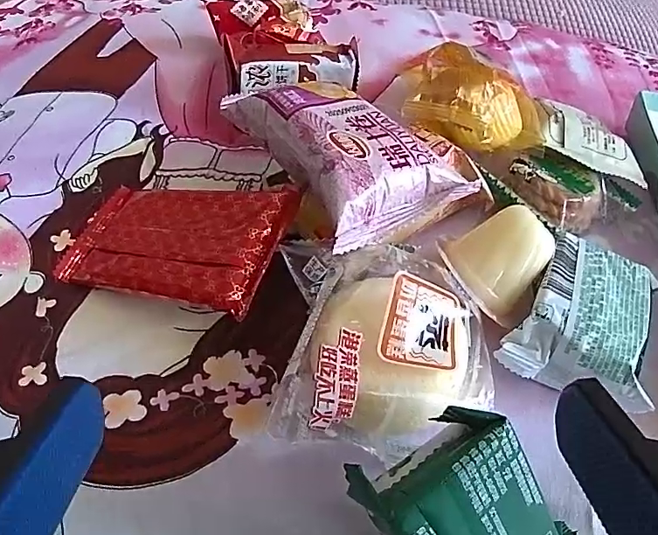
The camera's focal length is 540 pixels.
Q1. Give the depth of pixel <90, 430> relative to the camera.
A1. 10.1 cm.

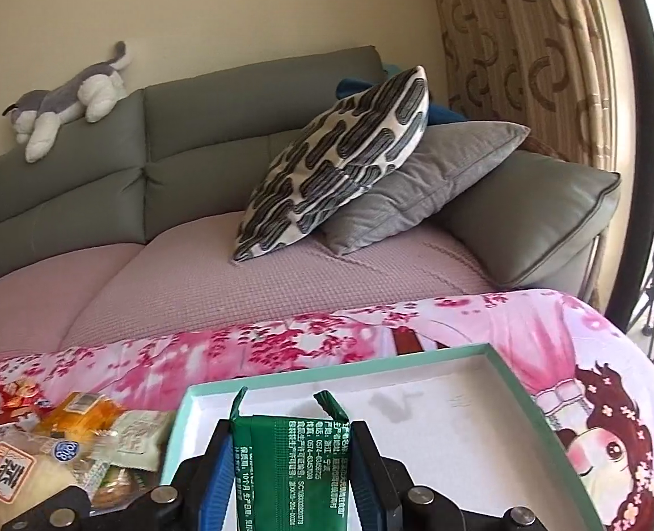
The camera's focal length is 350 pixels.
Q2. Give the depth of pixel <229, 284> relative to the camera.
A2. 50.7 cm.

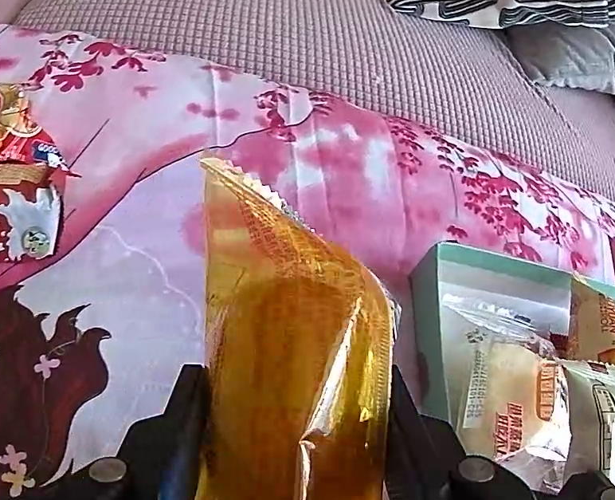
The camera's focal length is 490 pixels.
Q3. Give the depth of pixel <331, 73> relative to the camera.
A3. 37.8 cm.

